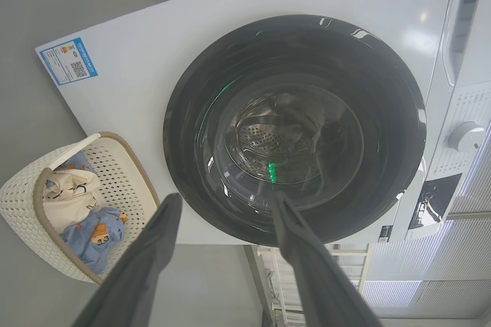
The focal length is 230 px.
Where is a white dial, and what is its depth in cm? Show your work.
Position in the image: (466, 136)
Opposite edges: (457, 151), (475, 122)
Span in pixels = sqrt((475 - 457)**2 + (151 - 122)**2) = 34 px
Actual span ~ 5.6 cm
Depth = focal length * actual span / span in pixels = 230 * 5.6 / 34 = 37.9 cm
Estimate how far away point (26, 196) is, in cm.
32.4
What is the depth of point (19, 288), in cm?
37.0
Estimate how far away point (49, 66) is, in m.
0.435
